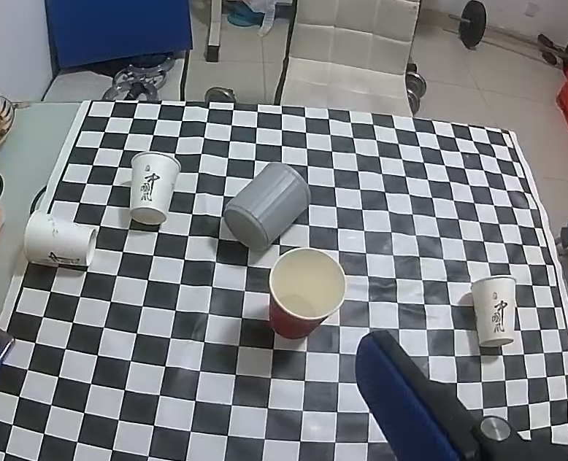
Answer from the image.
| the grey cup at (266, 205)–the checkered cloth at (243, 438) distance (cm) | 29.5 |
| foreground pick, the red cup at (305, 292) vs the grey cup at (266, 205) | red cup |
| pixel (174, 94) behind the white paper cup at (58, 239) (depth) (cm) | 69.6 |
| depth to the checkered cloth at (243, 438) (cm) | 49.2 |
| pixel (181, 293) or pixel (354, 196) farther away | pixel (354, 196) |
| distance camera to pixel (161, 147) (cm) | 71.4 |
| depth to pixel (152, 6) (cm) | 119.4 |
